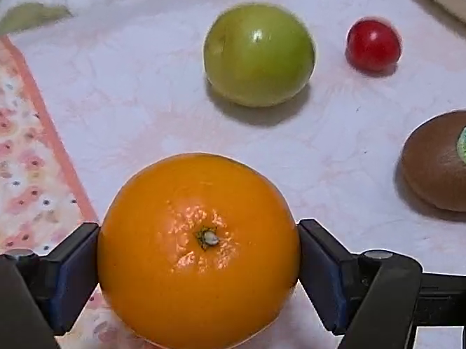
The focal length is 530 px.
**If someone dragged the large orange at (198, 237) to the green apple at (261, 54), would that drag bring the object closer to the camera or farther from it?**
farther

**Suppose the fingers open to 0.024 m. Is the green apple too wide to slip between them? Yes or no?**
yes

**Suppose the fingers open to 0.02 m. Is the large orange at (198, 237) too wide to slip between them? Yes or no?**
yes

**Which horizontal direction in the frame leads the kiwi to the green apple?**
left

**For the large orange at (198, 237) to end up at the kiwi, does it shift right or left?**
right

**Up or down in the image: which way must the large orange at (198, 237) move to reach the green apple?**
up

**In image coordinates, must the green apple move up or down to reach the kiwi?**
down

